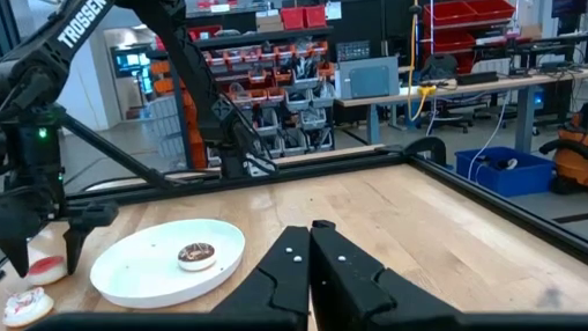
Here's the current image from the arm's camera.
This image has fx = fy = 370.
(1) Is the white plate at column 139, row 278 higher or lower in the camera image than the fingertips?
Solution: The white plate at column 139, row 278 is lower in the camera image.
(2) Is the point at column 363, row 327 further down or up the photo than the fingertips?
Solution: In the photo, the point at column 363, row 327 appears further down.
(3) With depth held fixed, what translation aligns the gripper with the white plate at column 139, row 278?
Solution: That's 0.174 m left and 0.233 m down.
